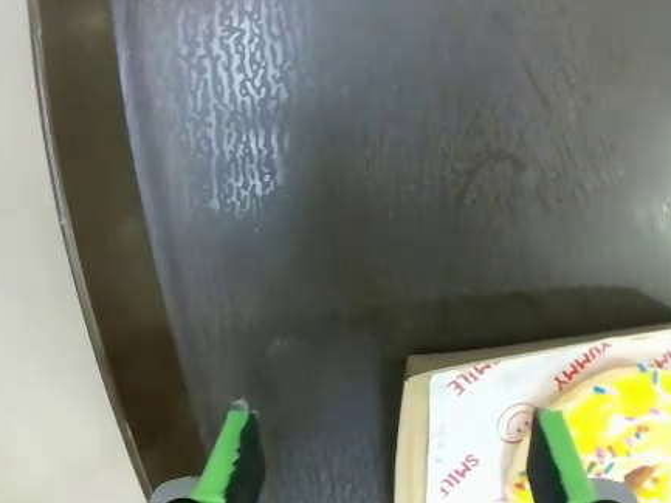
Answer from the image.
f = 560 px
How far is pixel <95, 435> located from pixel <5, 466>? Measure in centimetres. Leave out the unit. 10.2
Distance from pixel <14, 47> to pixel <36, 406>? Measure in centimetres. Leave out the unit. 27.4
What depth does the camera see pixel <36, 406> at? Measure in centimetres. Leave out the unit. 39.5
I'd like to know the distance between pixel <93, 366> and pixel <16, 265>. Measure in centimetres. Leave out the unit. 9.6
